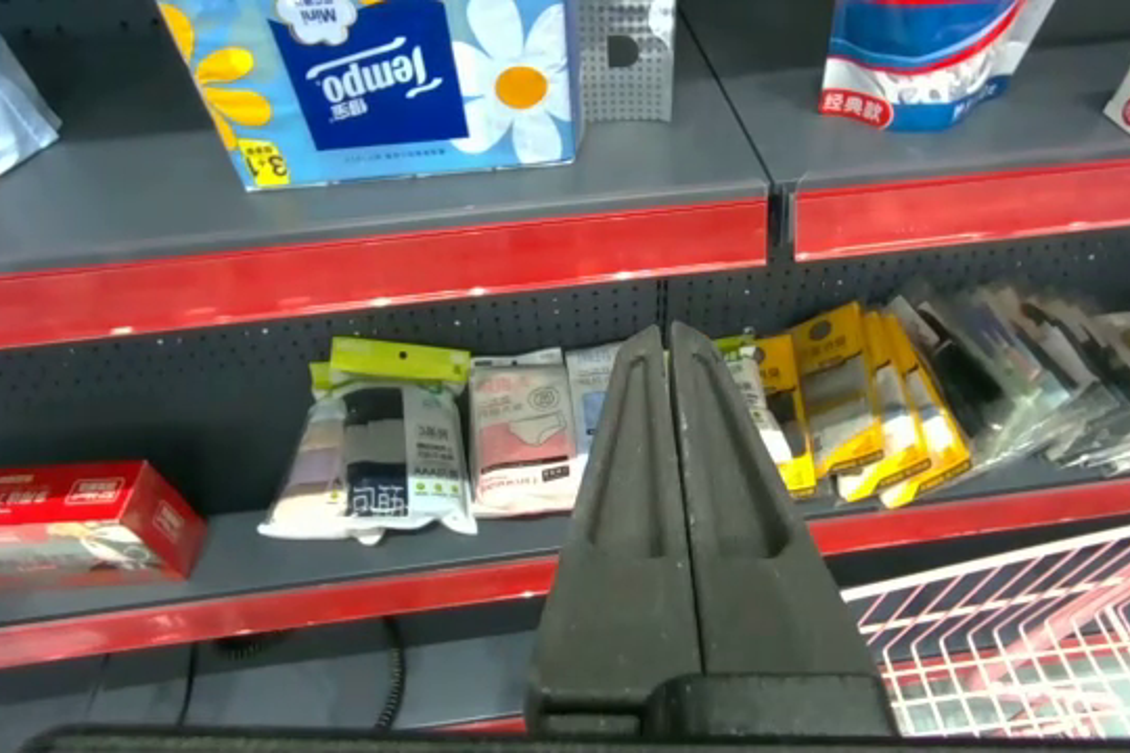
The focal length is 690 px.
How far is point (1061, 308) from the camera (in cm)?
89.1
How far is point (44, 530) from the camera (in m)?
0.607
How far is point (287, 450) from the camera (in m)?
0.799
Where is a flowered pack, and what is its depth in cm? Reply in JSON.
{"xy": [354, 86], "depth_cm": 37.5}
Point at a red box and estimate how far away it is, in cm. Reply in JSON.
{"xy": [91, 523], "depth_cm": 61.0}
